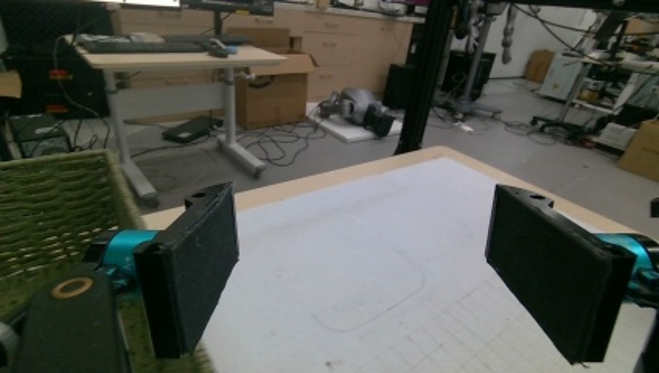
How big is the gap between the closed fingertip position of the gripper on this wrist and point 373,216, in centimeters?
38.0

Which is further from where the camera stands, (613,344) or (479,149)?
(479,149)

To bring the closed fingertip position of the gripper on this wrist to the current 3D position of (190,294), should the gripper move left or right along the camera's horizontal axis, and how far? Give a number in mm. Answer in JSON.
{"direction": "left", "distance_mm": 40}

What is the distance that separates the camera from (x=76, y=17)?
2070mm

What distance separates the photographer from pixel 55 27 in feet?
6.664

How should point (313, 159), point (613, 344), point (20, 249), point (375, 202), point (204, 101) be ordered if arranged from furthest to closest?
point (313, 159) > point (204, 101) > point (375, 202) > point (613, 344) > point (20, 249)

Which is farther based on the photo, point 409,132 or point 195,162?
point 195,162

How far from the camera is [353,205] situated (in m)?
0.506

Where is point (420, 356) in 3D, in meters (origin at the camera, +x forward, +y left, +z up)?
(0.296, -0.081, -0.152)

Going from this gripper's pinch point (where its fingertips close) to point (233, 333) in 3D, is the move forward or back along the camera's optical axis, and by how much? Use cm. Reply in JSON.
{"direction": "forward", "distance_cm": 18.5}

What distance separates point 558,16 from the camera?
3.792 metres

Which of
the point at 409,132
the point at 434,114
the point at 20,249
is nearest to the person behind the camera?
the point at 20,249

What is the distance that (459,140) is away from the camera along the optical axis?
270.5cm

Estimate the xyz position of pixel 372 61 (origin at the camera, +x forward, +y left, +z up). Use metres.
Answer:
(3.192, -0.417, 1.176)

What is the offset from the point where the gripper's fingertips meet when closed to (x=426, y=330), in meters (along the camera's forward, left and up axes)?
(0.210, -0.084, -0.133)

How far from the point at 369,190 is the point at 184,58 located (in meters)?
1.152

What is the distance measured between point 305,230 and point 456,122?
10.045ft

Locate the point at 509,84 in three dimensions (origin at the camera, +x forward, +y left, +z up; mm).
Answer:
(4912, -2653, 1477)

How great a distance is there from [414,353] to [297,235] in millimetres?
195

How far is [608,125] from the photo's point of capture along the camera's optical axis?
284.1 centimetres

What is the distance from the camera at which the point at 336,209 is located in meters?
0.495

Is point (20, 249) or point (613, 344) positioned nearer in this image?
point (20, 249)

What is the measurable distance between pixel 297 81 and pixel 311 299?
91.50 inches

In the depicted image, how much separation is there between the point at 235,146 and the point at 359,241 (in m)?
1.723

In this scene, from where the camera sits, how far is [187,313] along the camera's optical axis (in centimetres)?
6.8

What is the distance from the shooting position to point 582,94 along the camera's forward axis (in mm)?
3719

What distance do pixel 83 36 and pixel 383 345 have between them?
1.629 metres
